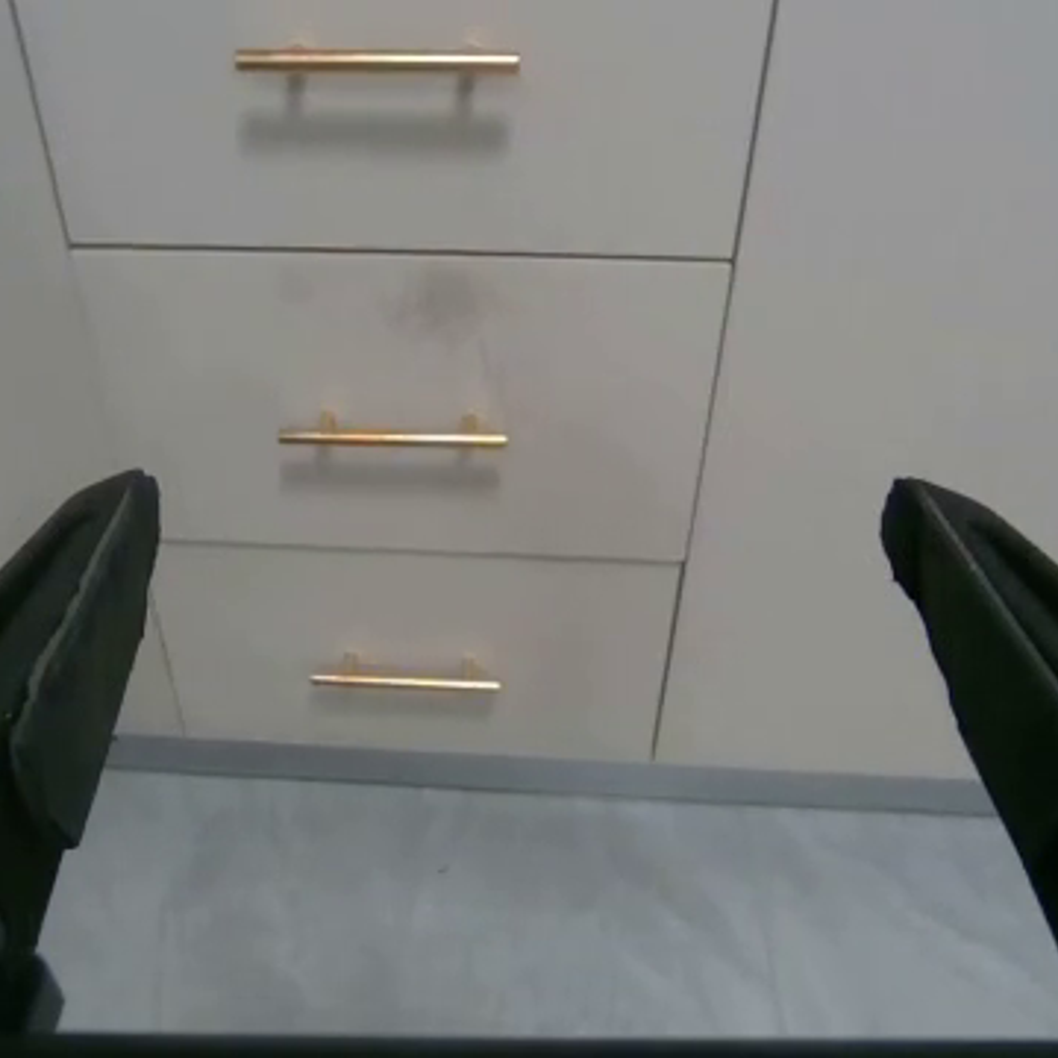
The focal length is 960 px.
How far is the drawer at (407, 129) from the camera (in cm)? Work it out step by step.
Physical size: about 39.2 cm
Edges: (45, 129), (750, 129)
Apparent size = 750 - 45 = 705 px
Depth = focal length * physical size / apparent size = 960 * 39.2 / 705 = 53.4 cm
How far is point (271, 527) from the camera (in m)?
0.713
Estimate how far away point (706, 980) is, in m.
0.731
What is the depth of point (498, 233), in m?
0.562
